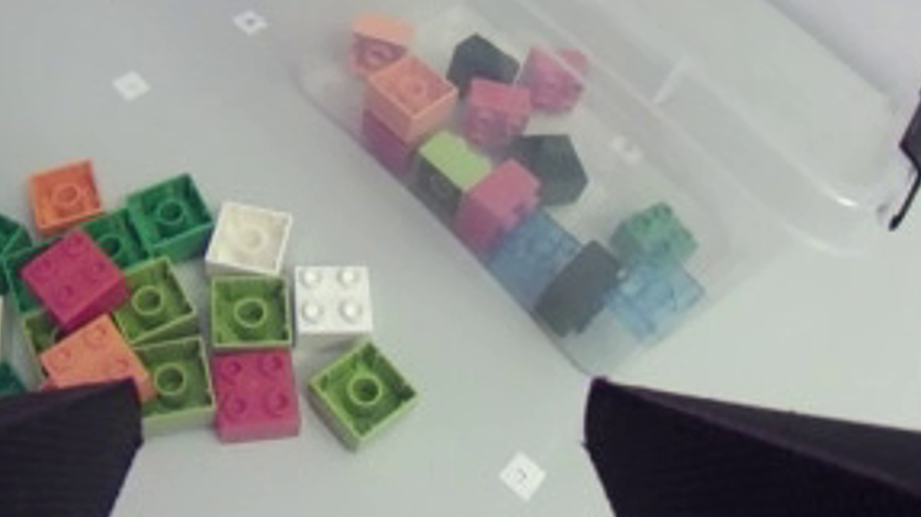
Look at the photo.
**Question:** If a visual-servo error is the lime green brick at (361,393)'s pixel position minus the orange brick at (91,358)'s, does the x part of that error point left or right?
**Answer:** Right

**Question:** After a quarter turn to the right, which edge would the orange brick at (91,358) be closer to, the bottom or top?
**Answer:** Top

